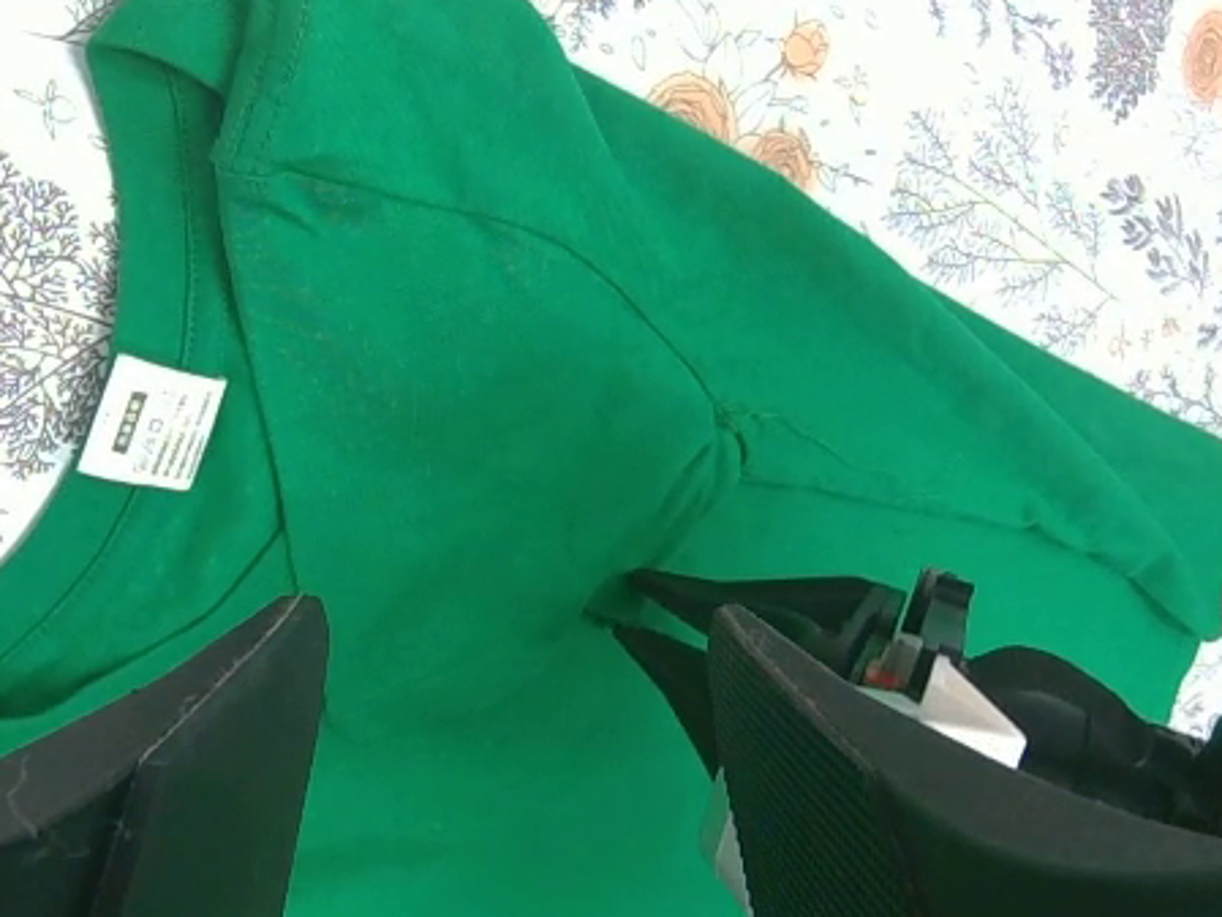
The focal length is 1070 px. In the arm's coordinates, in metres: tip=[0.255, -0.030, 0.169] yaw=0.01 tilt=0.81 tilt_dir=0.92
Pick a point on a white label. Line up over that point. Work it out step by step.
White label: at (153, 412)
Going straight down, the gripper lands at: (199, 435)
Offset right in the image ~ -0.011 m
Offset up in the image ~ 0.007 m
Image right, in the arm's axes = (cos(yaw), sin(yaw)) = (cos(0.01), sin(0.01)) = (1.000, 0.010)
Image up, in the arm's axes = (-sin(yaw), cos(yaw)) = (-0.010, 1.000)
Move = offset right * image right + offset up * image up = -0.011 * (1.000, 0.010) + 0.007 * (-0.010, 1.000) = (-0.011, 0.007) m
Target = tip + move = (0.255, -0.030) + (-0.011, 0.007) = (0.244, -0.023) m
Distance to move = sqrt((-0.011)**2 + 0.007**2) = 0.013 m
Lined up already (within 0.02 m)? 0.013 < 0.02, so yes
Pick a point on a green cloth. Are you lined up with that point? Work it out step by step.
Green cloth: at (542, 349)
Going straight down, the gripper lands at: (199, 435)
Offset right in the image ~ 0.095 m
Offset up in the image ~ 0.016 m
Image right, in the arm's axes = (cos(yaw), sin(yaw)) = (cos(0.01), sin(0.01)) = (1.000, 0.010)
Image up, in the arm's axes = (-sin(yaw), cos(yaw)) = (-0.010, 1.000)
Move = offset right * image right + offset up * image up = 0.095 * (1.000, 0.010) + 0.016 * (-0.010, 1.000) = (0.095, 0.017) m
Target = tip + move = (0.255, -0.030) + (0.095, 0.017) = (0.350, -0.013) m
Distance to move = sqrt(0.095**2 + 0.017**2) = 0.097 m
Lined up (within 0.02 m)? 0.097 >= 0.02, so no
